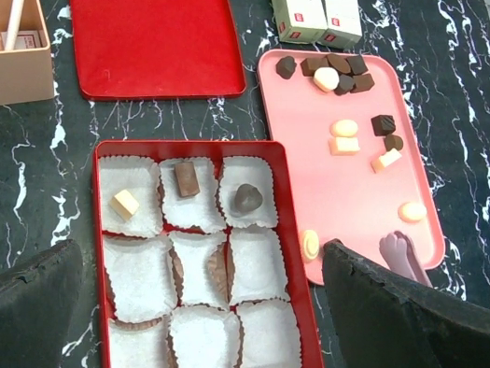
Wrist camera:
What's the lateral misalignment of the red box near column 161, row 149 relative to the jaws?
left: 0.045 metres
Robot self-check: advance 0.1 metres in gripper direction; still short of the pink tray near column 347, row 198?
yes
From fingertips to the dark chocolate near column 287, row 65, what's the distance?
about 0.431 metres
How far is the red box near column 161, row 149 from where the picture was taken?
about 0.415 metres
